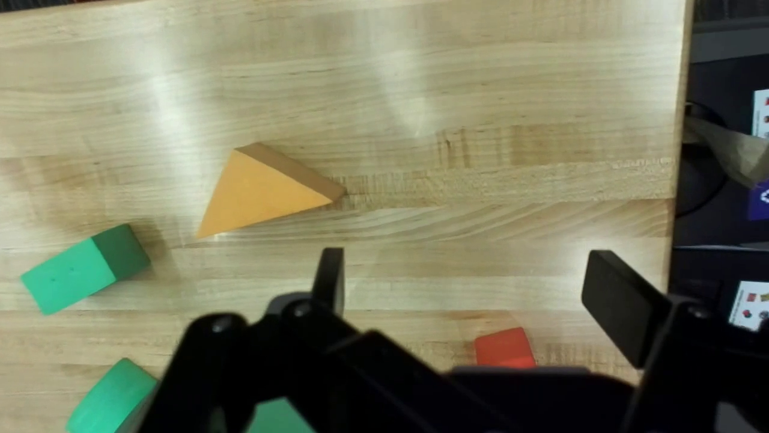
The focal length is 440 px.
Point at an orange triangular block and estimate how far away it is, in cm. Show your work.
Pixel: (264, 193)
Edges: (253, 143), (273, 219)
Size in pixels = √((273 - 253)² + (219 - 143)²) = 79 px
Actual size ≈ 5.5 cm
Depth = focal length × actual size / size in pixels = 440 × 5.5 / 79 = 30.6 cm
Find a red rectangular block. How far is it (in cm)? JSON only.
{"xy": [504, 347], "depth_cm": 30.8}
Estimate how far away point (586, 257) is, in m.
0.305
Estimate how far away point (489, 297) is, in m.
0.323
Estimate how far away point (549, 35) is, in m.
0.272
